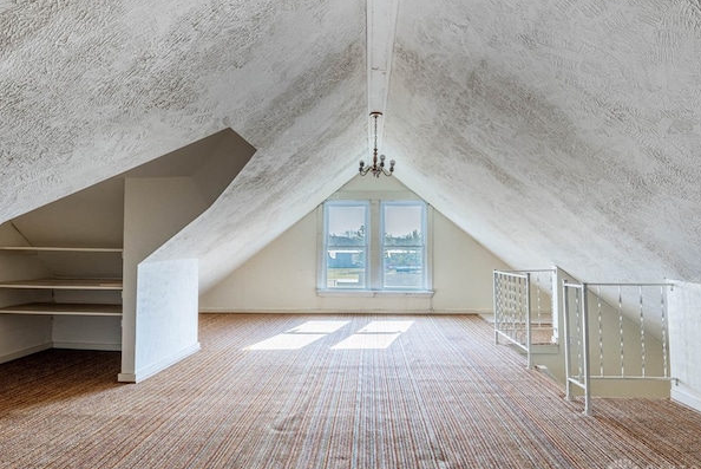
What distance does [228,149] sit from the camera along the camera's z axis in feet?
10.1

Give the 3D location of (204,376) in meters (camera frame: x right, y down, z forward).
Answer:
(-1.24, 1.21, 3.46)

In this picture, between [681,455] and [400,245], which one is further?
[400,245]

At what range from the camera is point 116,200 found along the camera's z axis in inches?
147

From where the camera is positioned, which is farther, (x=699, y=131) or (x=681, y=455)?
(x=681, y=455)

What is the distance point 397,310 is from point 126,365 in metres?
4.39

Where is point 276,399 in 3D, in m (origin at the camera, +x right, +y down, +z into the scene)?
(-0.52, 1.17, 2.87)

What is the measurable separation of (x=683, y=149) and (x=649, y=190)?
452 mm

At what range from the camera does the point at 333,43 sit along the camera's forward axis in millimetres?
2215

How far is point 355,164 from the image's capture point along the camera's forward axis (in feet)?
19.6

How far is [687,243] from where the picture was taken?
7.31 feet

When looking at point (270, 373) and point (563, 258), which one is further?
point (563, 258)

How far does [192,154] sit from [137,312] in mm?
1367

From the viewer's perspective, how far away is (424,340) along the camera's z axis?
4.76 meters

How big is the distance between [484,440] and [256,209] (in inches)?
115

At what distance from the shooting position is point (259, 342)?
4801 mm

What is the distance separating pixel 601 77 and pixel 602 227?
1558 millimetres

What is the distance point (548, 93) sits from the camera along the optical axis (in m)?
1.91

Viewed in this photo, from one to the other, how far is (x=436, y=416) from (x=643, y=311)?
8.75 ft

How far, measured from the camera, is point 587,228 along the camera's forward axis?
3.01 meters

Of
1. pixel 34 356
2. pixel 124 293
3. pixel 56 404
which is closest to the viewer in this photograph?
pixel 56 404

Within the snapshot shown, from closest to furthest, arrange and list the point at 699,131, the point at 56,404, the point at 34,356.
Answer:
1. the point at 699,131
2. the point at 56,404
3. the point at 34,356

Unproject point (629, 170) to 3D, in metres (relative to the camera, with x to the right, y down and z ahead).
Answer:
(1.38, -0.31, 1.97)
